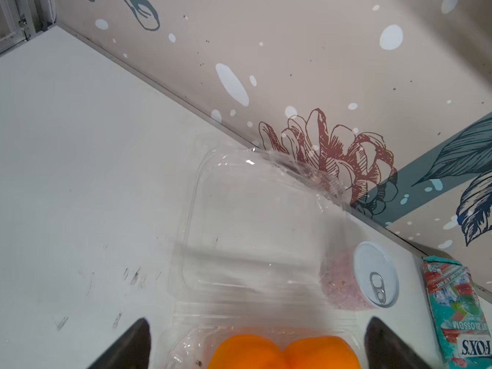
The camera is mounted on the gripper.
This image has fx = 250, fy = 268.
What's the lateral misalignment of the lid near [249, 219] relative to the jaws? Reply in plain English.
Answer:
The left-right offset of the lid near [249, 219] with respect to the end effector is 0.9cm left.
How far ahead of the fingertips is the lid near [249, 219], measured along the gripper's pointing direction? Reply in plain English.
Answer:
In the pointing direction, the distance still to close between the jaws and the lid near [249, 219] is 21.1cm.
